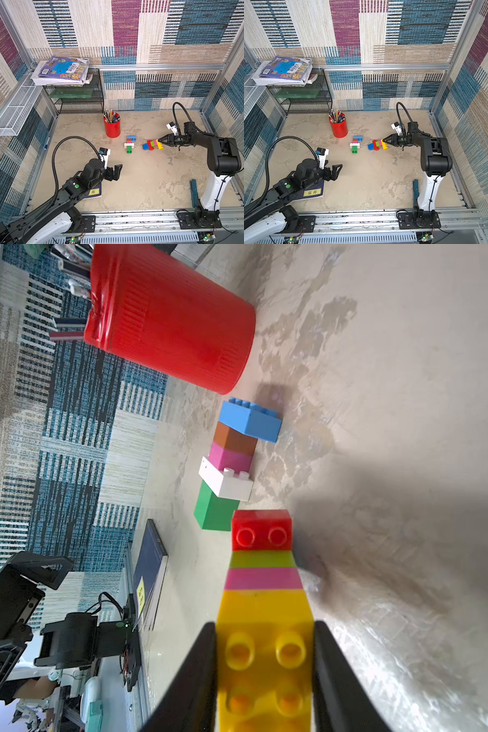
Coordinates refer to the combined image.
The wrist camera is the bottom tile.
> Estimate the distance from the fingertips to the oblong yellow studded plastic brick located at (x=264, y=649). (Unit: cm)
1.4cm
